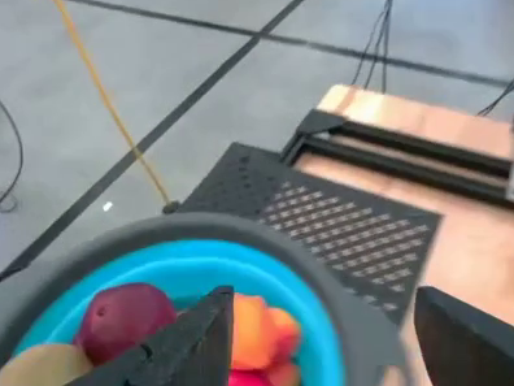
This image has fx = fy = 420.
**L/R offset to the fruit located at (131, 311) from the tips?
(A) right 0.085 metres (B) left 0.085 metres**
(B) left 0.085 metres

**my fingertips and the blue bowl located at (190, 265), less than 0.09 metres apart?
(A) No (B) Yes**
(A) No

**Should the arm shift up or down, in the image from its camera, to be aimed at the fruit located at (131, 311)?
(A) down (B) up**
(A) down

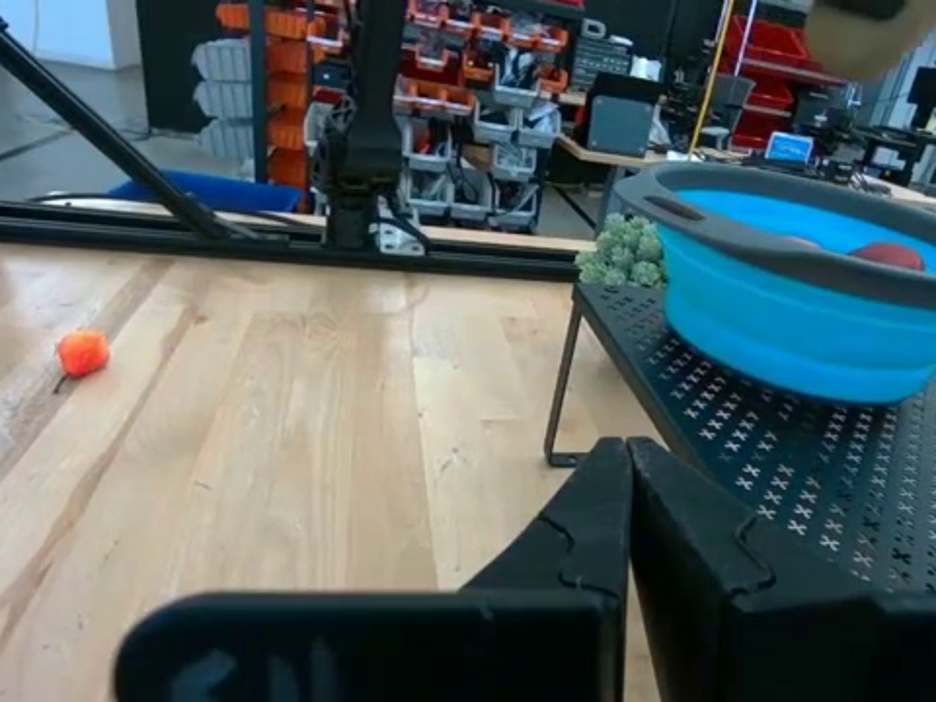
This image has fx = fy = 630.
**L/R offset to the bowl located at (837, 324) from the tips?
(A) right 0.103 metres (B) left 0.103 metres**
(A) right 0.103 metres

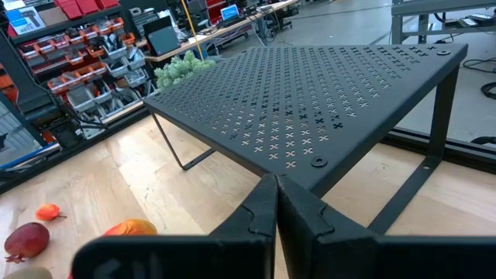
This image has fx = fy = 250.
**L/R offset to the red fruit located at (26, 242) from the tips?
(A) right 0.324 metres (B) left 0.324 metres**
(B) left 0.324 metres

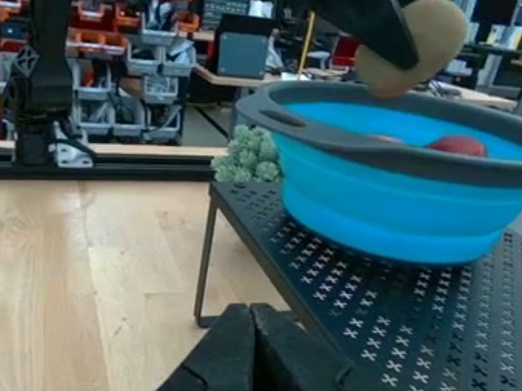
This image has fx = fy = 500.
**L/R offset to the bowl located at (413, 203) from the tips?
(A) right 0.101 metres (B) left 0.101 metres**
(A) right 0.101 metres

